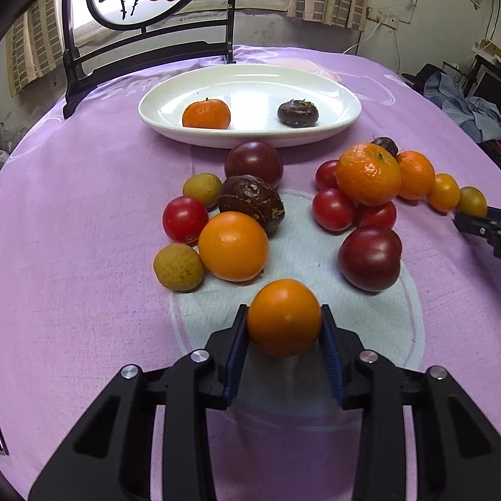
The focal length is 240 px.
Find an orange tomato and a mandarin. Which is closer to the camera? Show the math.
Orange tomato: at (284, 316), depth ≈ 9.8 cm
Mandarin: at (206, 114), depth ≈ 16.9 cm
Depths: 9.8 < 16.9
Closer to the camera: orange tomato
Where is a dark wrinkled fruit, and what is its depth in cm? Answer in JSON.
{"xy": [298, 113], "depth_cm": 20.4}
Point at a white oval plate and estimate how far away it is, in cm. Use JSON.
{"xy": [247, 135], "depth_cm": 15.4}
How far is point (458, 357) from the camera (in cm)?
12.1
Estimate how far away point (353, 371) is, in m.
0.073
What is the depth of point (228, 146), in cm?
17.0
